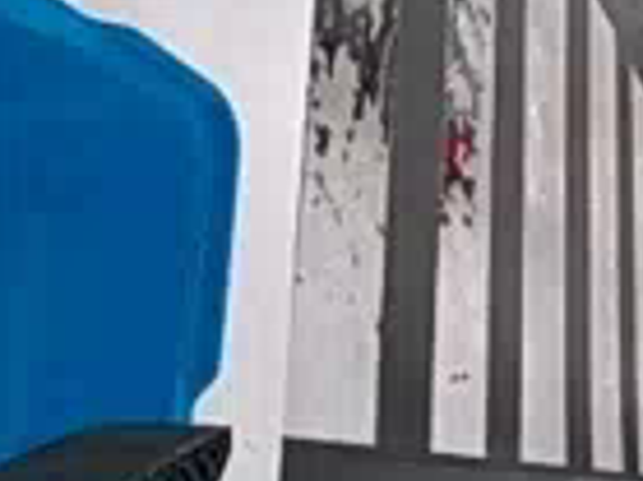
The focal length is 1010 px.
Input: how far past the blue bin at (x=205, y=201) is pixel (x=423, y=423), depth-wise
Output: approximately 7.2 feet
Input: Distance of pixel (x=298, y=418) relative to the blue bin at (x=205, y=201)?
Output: approximately 5.6 feet
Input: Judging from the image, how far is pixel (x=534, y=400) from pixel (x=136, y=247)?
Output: approximately 10.2 feet
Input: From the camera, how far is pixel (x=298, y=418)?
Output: approximately 6.9 feet
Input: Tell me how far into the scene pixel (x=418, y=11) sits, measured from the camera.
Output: approximately 9.1 feet
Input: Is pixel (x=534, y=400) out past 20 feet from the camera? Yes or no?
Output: no
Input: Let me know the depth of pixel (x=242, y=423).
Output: approximately 1.9 feet
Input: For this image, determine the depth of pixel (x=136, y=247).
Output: approximately 1.4 feet
